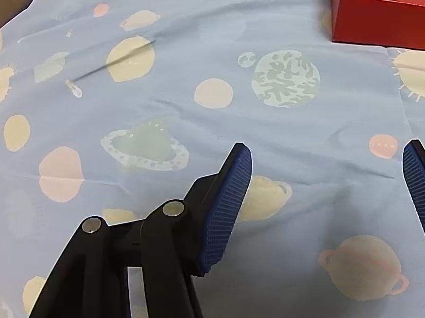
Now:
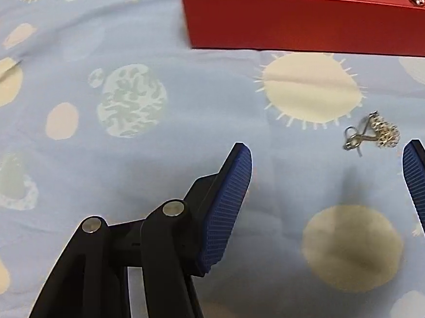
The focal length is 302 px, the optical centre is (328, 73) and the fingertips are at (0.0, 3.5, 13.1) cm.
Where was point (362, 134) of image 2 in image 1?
out of view
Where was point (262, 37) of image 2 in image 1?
[388, 36]
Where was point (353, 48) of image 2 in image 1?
out of view
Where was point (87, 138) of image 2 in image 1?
[244, 108]
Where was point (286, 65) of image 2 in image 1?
[409, 58]
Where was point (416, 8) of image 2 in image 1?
out of view
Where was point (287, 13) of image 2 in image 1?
[407, 17]
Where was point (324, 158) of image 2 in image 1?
out of view
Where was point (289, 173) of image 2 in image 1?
[421, 135]
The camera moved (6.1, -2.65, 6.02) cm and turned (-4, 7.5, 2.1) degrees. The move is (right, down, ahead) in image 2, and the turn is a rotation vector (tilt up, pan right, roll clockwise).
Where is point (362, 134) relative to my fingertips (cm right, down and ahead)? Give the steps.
Match in image 1: out of view, so can't triangulate
Depth by eye ≈ 17.6 cm
Right of the camera = (x − centre x) × depth ÷ focal length = (362 − 328) × 17.6 ÷ 302 = 2.0 cm
Down from the camera = (y − centre y) × depth ÷ focal length = (134 − 73) × 17.6 ÷ 302 = 3.6 cm
Offset = (right, down, depth) − fingertips = (2.0, 3.6, 17.6) − (0.0, 3.5, 13.1) = (2.0, 0.1, 4.5) cm
Between the fingers? no
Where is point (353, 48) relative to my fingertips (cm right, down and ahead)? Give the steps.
Match in image 1: out of view, so can't triangulate
Depth by eye ≈ 20.8 cm
Right of the camera = (x − centre x) × depth ÷ focal length = (353 − 328) × 20.8 ÷ 302 = 1.7 cm
Down from the camera = (y − centre y) × depth ÷ focal length = (48 − 73) × 20.8 ÷ 302 = -1.7 cm
Offset = (right, down, depth) − fingertips = (1.7, -1.7, 20.8) − (0.0, 3.5, 13.1) = (1.7, -5.2, 7.7) cm
Between the fingers? no
